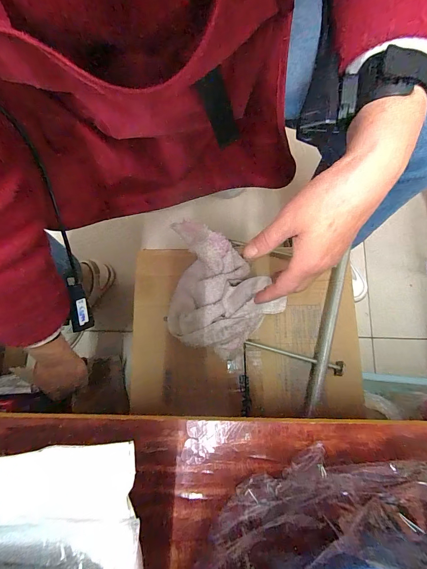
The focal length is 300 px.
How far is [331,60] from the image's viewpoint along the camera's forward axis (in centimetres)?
25.2

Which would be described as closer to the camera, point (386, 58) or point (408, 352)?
point (386, 58)

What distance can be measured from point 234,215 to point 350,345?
0.445m

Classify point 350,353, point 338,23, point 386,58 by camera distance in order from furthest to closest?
point 350,353, point 338,23, point 386,58

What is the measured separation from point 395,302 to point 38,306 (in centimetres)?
71.2

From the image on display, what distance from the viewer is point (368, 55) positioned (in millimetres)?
225

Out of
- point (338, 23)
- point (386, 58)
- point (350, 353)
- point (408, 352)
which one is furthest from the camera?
point (408, 352)

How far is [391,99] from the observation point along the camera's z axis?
0.214 metres

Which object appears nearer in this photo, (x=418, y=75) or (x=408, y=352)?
(x=418, y=75)

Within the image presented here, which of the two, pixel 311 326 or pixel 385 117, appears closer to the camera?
pixel 385 117

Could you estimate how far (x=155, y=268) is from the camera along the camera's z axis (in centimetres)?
45.4

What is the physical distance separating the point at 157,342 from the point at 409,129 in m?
0.366

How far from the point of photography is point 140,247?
0.741 m

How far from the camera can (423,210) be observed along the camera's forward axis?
0.722m

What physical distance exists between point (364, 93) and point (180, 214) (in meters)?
0.570

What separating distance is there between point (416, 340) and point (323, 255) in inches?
22.81

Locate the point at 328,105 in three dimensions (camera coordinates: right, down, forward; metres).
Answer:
(0.099, -0.154, 0.255)

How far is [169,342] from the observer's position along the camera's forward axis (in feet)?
1.407

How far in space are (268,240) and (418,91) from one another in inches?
5.82

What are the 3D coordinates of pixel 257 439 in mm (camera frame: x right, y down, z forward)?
(29, 101, 195)

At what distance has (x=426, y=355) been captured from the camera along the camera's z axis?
656 mm

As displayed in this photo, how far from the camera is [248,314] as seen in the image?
1.223ft

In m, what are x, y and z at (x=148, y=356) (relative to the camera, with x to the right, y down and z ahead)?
(-0.093, 0.104, 0.424)
